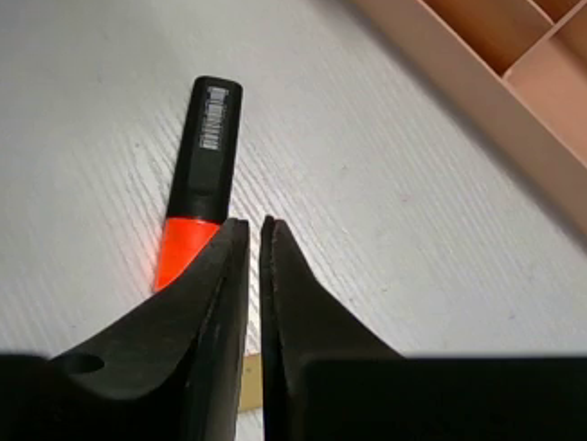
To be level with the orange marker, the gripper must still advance 12.1 centimeters.
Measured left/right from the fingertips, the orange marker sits 3.1 centimeters left.
